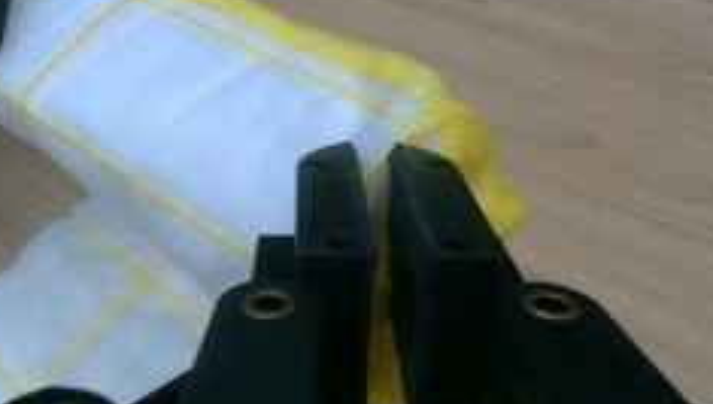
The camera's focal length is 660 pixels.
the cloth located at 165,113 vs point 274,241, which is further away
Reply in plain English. The cloth located at 165,113 is the more distant one.
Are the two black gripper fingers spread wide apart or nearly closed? Nearly closed
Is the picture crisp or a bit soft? A bit soft and blurry
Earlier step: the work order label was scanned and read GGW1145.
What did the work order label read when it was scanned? The work order label read GGW1145.
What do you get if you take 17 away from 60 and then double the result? 86
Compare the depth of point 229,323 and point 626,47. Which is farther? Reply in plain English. The farther one is point 626,47.
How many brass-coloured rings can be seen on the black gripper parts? There are two brass-coloured rings.
